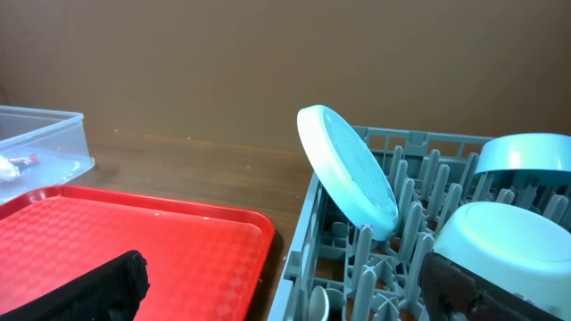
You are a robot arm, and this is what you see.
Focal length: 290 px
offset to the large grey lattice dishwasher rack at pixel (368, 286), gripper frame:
2.5in to the right, 4.2in down, 3.4in forward
